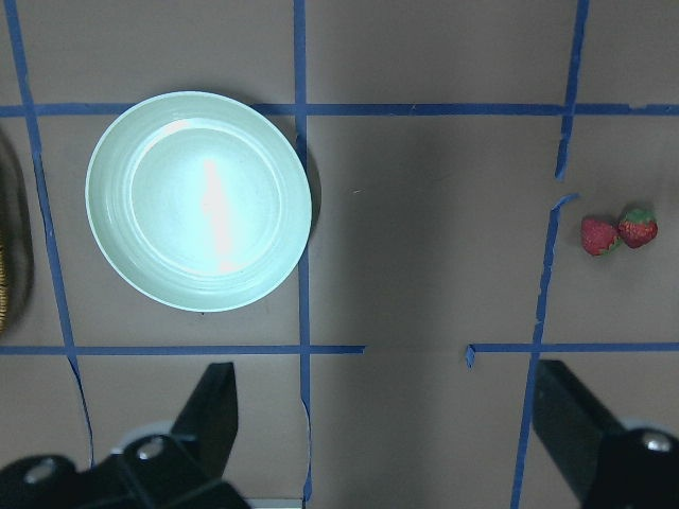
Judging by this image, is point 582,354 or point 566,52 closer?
point 566,52

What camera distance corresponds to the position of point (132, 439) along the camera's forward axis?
1.765 feet

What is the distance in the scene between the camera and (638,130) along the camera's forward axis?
450 millimetres

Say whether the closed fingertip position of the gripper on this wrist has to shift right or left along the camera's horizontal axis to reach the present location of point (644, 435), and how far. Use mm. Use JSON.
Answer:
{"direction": "right", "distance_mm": 52}

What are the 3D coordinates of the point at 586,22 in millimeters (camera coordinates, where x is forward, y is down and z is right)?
(422, -196, 203)

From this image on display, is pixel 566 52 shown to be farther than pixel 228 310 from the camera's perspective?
No

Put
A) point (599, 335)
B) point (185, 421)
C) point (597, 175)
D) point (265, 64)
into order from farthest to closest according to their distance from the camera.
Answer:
point (599, 335) > point (597, 175) > point (265, 64) > point (185, 421)

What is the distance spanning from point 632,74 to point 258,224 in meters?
0.360

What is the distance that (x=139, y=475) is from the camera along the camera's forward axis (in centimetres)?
9.2

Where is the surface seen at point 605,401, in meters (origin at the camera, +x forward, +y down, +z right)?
(0.535, 0.161, 0.278)

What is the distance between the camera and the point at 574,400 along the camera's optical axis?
0.120 metres

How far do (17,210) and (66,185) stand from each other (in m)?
0.055

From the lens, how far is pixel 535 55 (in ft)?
1.407

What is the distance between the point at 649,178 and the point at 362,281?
11.30 inches

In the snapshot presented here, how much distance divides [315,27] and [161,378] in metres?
0.375

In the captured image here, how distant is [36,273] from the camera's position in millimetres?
479

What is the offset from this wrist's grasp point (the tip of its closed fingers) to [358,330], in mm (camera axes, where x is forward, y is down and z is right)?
(344, 40, -1)

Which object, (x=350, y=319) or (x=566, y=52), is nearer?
(x=566, y=52)

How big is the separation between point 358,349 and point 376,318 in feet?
0.128

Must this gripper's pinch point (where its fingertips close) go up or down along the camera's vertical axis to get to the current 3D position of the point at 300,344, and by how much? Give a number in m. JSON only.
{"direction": "down", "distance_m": 0.055}

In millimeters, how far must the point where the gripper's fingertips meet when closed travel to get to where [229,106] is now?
324

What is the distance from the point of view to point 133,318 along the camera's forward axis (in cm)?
49.5

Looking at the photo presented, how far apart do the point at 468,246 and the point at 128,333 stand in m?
0.349

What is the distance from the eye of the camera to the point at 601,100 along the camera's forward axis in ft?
1.447

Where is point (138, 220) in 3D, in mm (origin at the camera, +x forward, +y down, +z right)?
(457, -30, -193)

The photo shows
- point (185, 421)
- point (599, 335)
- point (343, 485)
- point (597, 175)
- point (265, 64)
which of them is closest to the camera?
point (185, 421)

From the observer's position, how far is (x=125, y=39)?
0.419 metres
